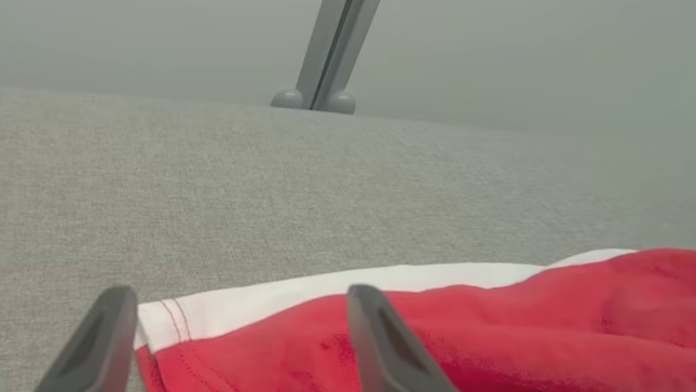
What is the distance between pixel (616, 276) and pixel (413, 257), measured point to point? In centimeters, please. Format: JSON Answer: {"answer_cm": 9}
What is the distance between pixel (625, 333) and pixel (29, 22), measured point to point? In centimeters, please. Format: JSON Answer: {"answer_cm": 54}
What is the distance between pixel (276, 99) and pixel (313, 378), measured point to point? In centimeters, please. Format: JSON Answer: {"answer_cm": 52}
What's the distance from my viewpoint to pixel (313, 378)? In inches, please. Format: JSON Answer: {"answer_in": 6}
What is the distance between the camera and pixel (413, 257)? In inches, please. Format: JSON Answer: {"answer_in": 11}
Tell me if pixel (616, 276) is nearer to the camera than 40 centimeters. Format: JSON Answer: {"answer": true}
